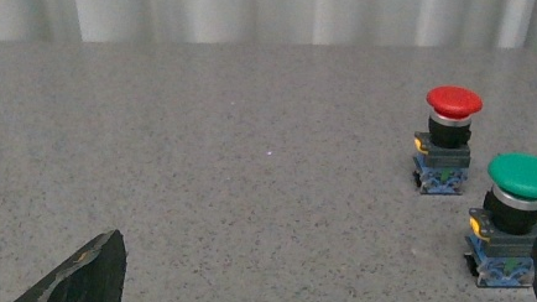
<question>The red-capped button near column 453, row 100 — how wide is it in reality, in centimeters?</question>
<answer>3.6</answer>
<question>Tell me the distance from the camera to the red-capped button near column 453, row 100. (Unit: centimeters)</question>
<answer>34.2</answer>
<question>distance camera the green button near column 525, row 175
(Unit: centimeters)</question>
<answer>26.2</answer>
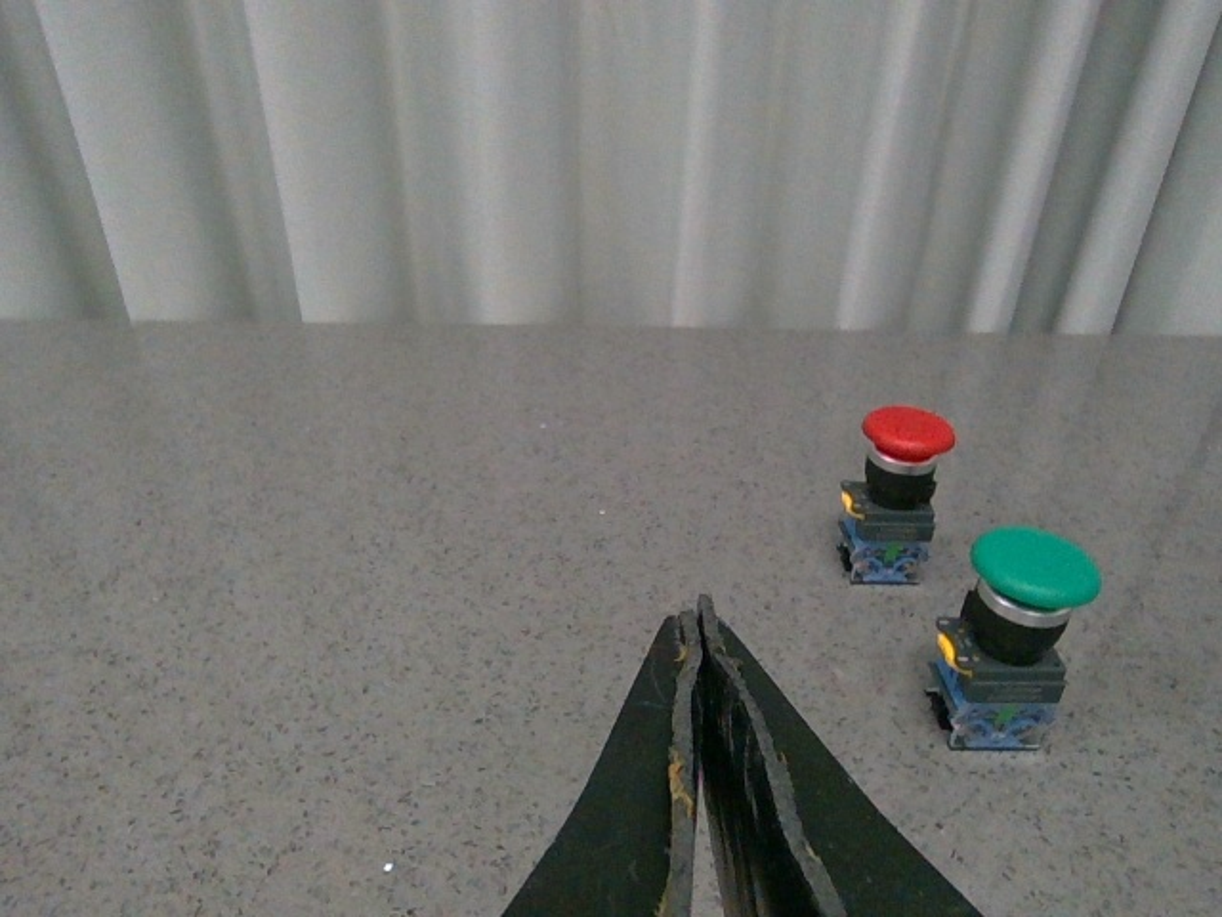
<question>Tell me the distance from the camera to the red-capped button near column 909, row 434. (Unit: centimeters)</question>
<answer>31.7</answer>
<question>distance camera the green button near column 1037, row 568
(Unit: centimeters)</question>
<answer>23.7</answer>
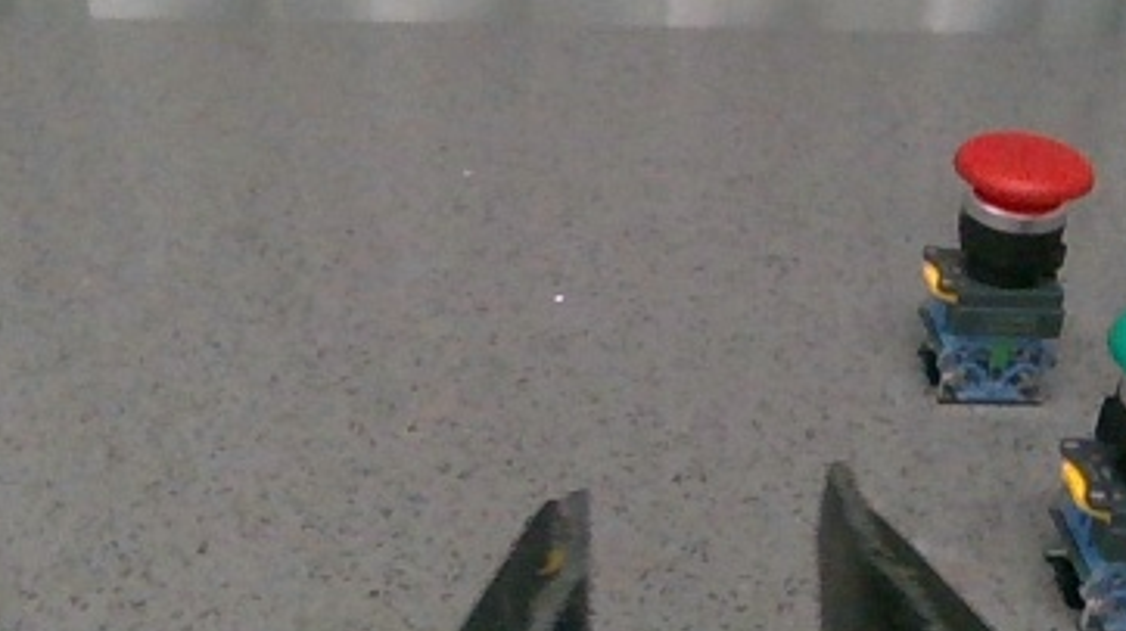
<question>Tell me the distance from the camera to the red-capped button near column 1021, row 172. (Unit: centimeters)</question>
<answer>34.0</answer>
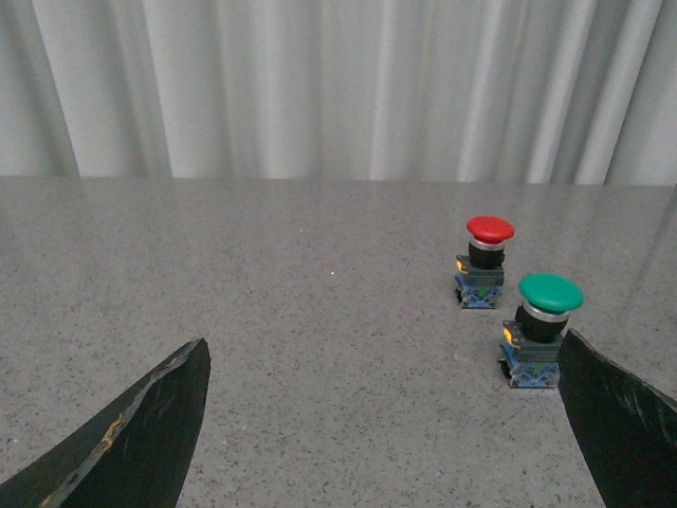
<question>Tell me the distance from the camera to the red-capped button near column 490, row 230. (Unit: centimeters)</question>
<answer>34.0</answer>
